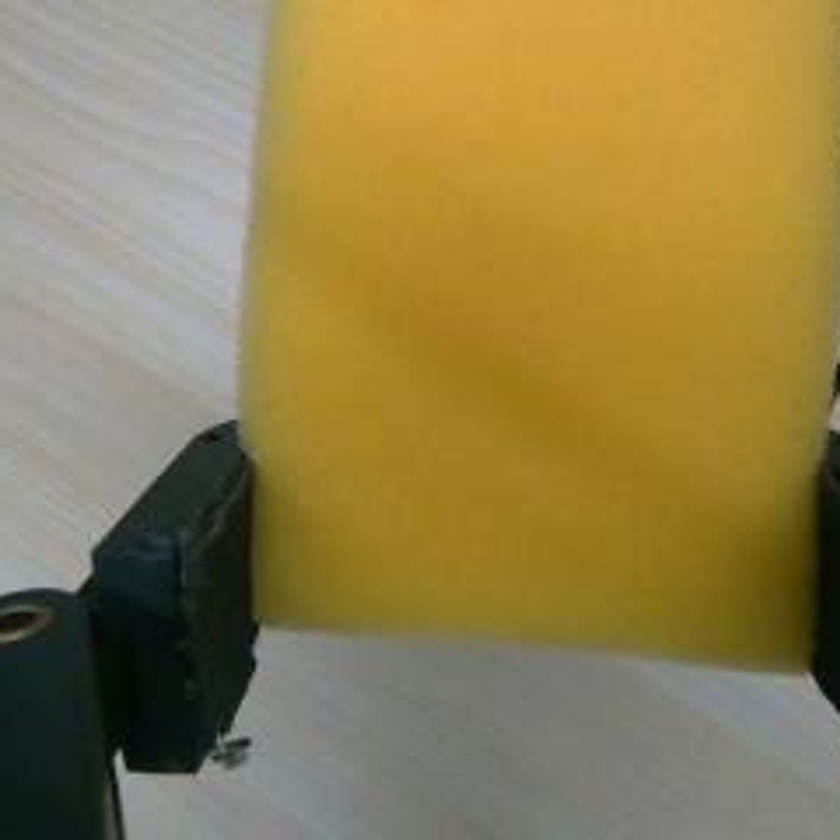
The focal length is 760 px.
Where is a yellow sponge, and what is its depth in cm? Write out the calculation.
Location: (547, 208)
Opposite edges: (248, 291), (831, 337)
Size in the image = √((831 − 248)² + (337 − 291)²) = 585 px
Physical size ≈ 6.4 cm
Distance from the camera = focal length × physical size / size in the image = 760 × 6.4 / 585 = 8.3 cm
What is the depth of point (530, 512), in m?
0.083
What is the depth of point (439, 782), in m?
0.204
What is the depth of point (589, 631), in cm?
8.4
